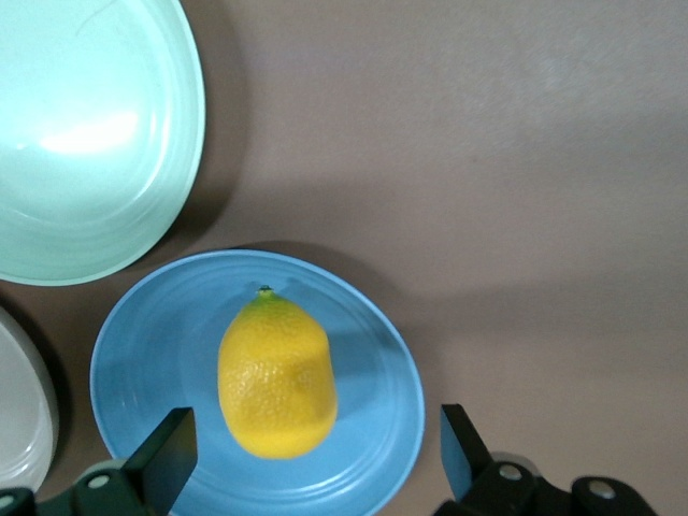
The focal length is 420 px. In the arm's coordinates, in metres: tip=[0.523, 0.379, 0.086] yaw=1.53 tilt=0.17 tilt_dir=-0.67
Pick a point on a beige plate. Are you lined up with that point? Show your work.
Beige plate: pixel (23, 419)
Where the gripper would land: (332, 360)
Error right in the image ≈ -0.215 m
Error up in the image ≈ -0.074 m
Image right, in the arm's axes = (cos(yaw), sin(yaw)) = (cos(1.53), sin(1.53)) = (0.041, 0.999)
Image up, in the arm's axes = (-sin(yaw), cos(yaw)) = (-0.999, 0.041)
Move = error right * image right + error up * image up = -0.215 * (0.041, 0.999) + (-0.074) * (-0.999, 0.041) = (0.065, -0.218) m
Target = tip + move = (0.523, 0.379) + (0.065, -0.218) = (0.588, 0.161) m
Length of the move = sqrt(0.065^2 + (-0.218)^2) = 0.227 m
Lined up (within 0.02 m)? 0.227 >= 0.02, so no
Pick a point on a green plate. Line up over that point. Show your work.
Green plate: pixel (85, 129)
Where the gripper would land: (332, 360)
Error right in the image ≈ -0.139 m
Error up in the image ≈ 0.111 m
Image right, in the arm's axes = (cos(yaw), sin(yaw)) = (cos(1.53), sin(1.53)) = (0.041, 0.999)
Image up, in the arm's axes = (-sin(yaw), cos(yaw)) = (-0.999, 0.041)
Move = error right * image right + error up * image up = -0.139 * (0.041, 0.999) + 0.111 * (-0.999, 0.041) = (-0.117, -0.134) m
Target = tip + move = (0.523, 0.379) + (-0.117, -0.134) = (0.406, 0.245) m
Length of the move = sqrt((-0.117)^2 + (-0.134)^2) = 0.178 m
Lined up to begin with (within 0.02 m)? 0.178 >= 0.02, so no
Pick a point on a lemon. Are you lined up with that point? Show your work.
Lemon: pixel (276, 373)
Where the gripper would land: (332, 360)
Error right in the image ≈ -0.022 m
Error up in the image ≈ 0.003 m
Image right, in the arm's axes = (cos(yaw), sin(yaw)) = (cos(1.53), sin(1.53)) = (0.041, 0.999)
Image up, in the arm's axes = (-sin(yaw), cos(yaw)) = (-0.999, 0.041)
Move = error right * image right + error up * image up = -0.022 * (0.041, 0.999) + 0.003 * (-0.999, 0.041) = (-0.004, -0.022) m
Target = tip + move = (0.523, 0.379) + (-0.004, -0.022) = (0.519, 0.357) m
Length of the move = sqrt((-0.004)^2 + (-0.022)^2) = 0.022 m
Lined up (within 0.02 m)? 0.022 >= 0.02, so no
